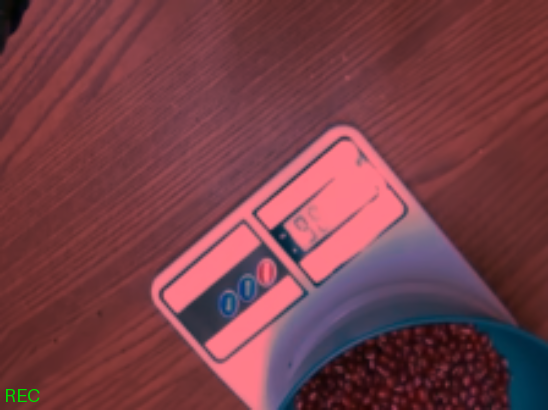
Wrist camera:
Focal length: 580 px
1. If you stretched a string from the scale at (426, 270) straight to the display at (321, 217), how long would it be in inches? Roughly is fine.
3 inches
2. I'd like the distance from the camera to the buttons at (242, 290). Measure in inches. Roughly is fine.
13 inches
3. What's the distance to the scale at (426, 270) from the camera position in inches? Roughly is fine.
13 inches
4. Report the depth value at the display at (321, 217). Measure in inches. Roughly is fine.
13 inches
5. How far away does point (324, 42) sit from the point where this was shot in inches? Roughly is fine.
13 inches
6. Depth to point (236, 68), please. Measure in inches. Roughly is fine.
13 inches
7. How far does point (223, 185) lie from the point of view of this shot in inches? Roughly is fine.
13 inches
